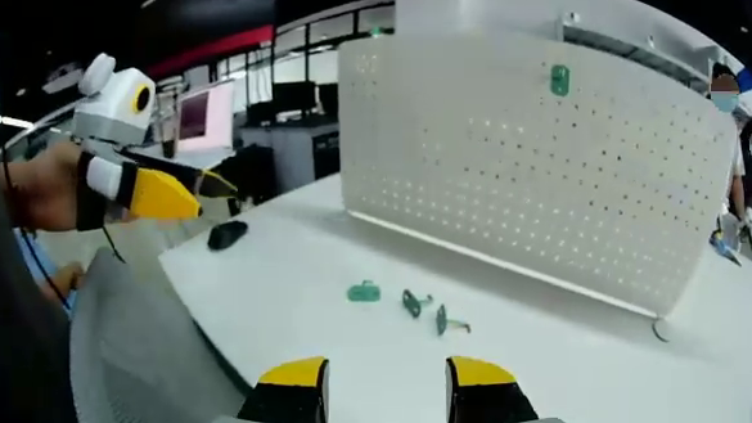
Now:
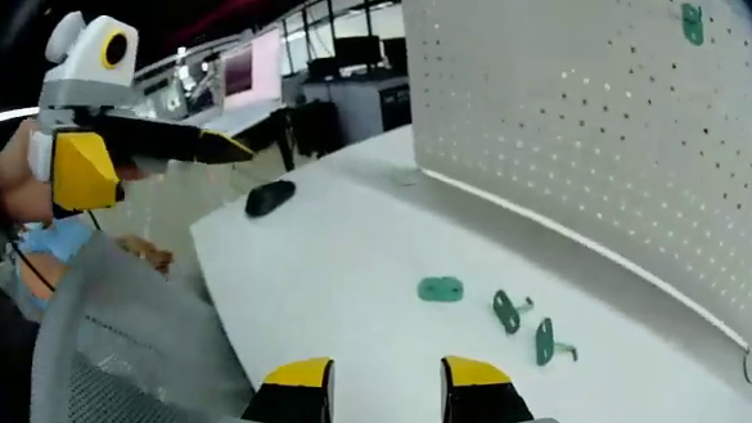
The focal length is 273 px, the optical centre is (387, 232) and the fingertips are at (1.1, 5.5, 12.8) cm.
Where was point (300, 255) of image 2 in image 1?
[258, 277]
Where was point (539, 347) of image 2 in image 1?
[438, 326]
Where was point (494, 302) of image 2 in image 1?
[403, 299]
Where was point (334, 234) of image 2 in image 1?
[283, 261]
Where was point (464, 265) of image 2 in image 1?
[380, 276]
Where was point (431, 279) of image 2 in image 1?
[356, 287]
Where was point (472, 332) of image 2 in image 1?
[389, 321]
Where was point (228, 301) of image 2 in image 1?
[205, 313]
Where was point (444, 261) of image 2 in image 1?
[365, 274]
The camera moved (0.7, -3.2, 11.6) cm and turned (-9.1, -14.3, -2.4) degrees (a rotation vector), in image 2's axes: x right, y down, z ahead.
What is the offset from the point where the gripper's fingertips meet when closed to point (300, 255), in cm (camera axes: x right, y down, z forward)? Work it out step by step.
Match in image 1: (258, 277)
Lens distortion: too large to triangulate
Depth ≈ 33.3 cm
Right of the camera ≈ -11.0 cm
Down from the camera ≈ 2.9 cm
From the fingertips = (right, down, depth) − fingertips = (-11.0, 2.9, 33.3) − (1.1, 5.5, 12.8) = (-12.1, -2.6, 20.5) cm
Between the fingers? no
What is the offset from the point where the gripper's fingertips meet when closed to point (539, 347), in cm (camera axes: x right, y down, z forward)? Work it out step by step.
Match in image 1: (438, 326)
Lens distortion: too large to triangulate
Depth ≈ 19.5 cm
Right of the camera ≈ 13.2 cm
Down from the camera ≈ 10.0 cm
From the fingertips = (right, down, depth) − fingertips = (13.2, 10.0, 19.5) − (1.1, 5.5, 12.8) = (12.1, 4.5, 6.7) cm
Between the fingers? no
